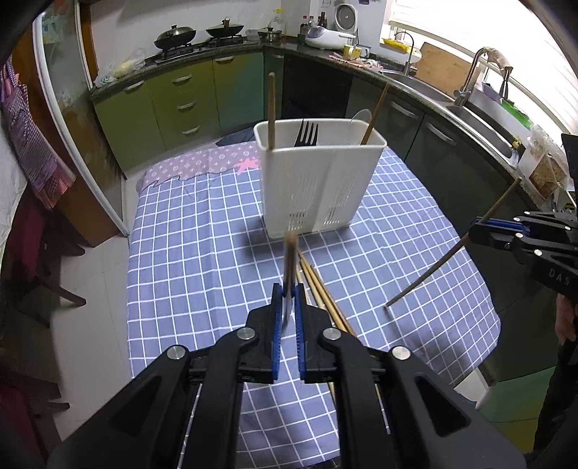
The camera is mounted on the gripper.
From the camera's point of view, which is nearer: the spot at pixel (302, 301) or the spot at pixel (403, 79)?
The spot at pixel (302, 301).

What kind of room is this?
It is a kitchen with a table in the middle.

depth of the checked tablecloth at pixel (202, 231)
Roughly 33.4 centimetres.

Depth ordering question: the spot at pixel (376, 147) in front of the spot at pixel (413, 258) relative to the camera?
Yes.

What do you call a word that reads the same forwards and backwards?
A word that reads the same both ways is called a palindrome.

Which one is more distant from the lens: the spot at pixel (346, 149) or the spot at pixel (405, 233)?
The spot at pixel (405, 233).

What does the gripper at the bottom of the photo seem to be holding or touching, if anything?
A blurry, light brown upright object

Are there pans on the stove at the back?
Yes, there are.

